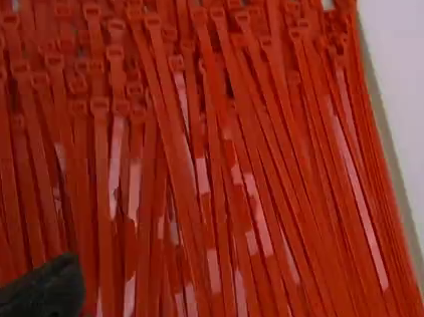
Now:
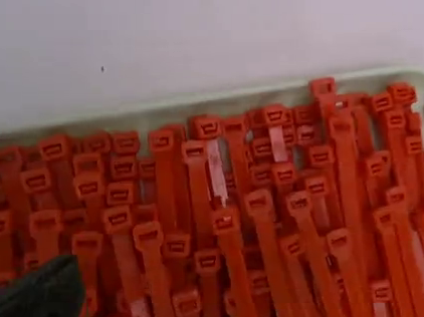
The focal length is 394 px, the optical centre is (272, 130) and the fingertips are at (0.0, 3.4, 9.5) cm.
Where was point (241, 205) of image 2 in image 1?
[207, 18]
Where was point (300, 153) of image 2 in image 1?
out of view
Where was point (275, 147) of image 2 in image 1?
out of view
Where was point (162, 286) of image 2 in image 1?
[161, 50]
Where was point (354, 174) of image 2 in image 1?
[276, 6]
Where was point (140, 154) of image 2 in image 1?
out of view
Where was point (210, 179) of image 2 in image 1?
[188, 2]
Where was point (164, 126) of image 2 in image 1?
out of view
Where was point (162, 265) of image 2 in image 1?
[161, 40]
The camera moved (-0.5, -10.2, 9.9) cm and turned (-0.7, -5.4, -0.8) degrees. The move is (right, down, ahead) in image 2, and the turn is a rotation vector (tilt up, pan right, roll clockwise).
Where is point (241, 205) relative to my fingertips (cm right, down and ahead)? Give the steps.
In image 1: (207, 18)
Lens distortion: small
With the camera's turn undone = (207, 18) rotated by (0.7, 5.4, 0.8) degrees = (246, 13)
Parallax in y = 13 - 205 = -192 px
Pixels from centre = 13 - 130 = -117 px
Depth = (focal length * move down - pixels from centre * move ahead) / parallax = (394 * (-10.2) - (-117) * 9.9) / (-192) = (-4018.8 - (-1158.3)) / (-192) = -2860.5 / (-192) = 14.9 cm
Right of the camera = (x - centre x) * depth / focal length = (241 - 272) * 14.9 / 394 = -1.2 cm
Down from the camera = (y - centre y) * depth / focal length = (205 - 130) * 14.9 / 394 = 2.8 cm
From the fingertips = (right, down, depth) - fingertips = (-1.2, 2.8, 14.9) - (0.0, 3.4, 9.5) = (-1.2, -0.6, 5.4) cm
Between the fingers? no
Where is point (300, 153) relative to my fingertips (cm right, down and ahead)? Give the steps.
In image 1: out of view, so can't triangulate
Depth by eye: about 16.2 cm
Right of the camera = (x - centre x) * depth / focal length = (300 - 272) * 16.2 / 394 = 1.2 cm
Down from the camera = (y - centre y) * depth / focal length = (153 - 130) * 16.2 / 394 = 0.9 cm
From the fingertips = (right, down, depth) - fingertips = (1.2, 0.9, 16.2) - (0.0, 3.4, 9.5) = (1.2, -2.5, 6.7) cm
Between the fingers? no
